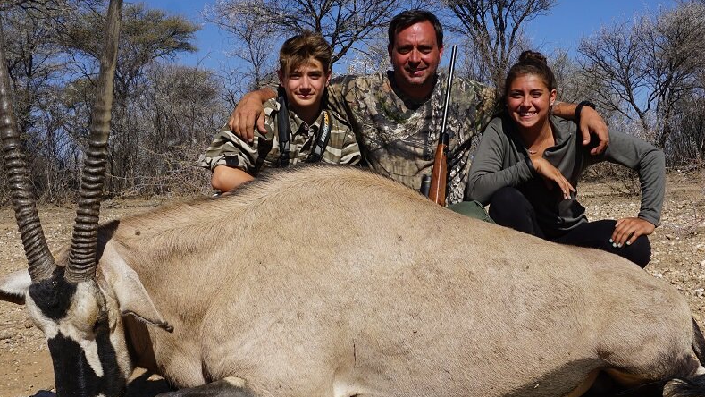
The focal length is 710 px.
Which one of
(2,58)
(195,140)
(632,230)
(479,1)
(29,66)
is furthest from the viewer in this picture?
(479,1)

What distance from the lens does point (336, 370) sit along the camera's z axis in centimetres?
373

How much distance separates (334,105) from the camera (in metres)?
5.62

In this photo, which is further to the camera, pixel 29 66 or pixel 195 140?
pixel 29 66

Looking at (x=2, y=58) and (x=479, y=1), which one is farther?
(x=479, y=1)

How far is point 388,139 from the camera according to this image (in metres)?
5.69

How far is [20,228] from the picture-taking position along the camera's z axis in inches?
144

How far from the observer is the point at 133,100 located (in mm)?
21750

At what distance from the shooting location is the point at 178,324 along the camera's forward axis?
390cm

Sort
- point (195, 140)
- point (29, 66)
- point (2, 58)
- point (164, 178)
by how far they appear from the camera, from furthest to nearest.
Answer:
1. point (29, 66)
2. point (195, 140)
3. point (164, 178)
4. point (2, 58)

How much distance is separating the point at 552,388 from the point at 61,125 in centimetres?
1547

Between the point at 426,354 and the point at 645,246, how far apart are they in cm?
190

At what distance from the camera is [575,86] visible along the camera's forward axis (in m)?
26.2

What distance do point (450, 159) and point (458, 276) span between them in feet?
7.26

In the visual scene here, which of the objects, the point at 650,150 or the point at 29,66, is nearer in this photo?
the point at 650,150

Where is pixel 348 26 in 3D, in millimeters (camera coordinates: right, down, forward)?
(-126, -5008, 20501)

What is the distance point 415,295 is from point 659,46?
2383 centimetres

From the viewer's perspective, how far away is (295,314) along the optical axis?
3658 mm

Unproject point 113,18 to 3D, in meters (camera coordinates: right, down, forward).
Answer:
(-1.11, -0.84, 3.34)

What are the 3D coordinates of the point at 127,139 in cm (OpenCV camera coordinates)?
(-543, -143, 1746)

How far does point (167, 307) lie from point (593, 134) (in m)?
3.05

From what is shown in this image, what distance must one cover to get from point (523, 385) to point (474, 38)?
2418 centimetres

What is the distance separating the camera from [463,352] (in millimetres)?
3749
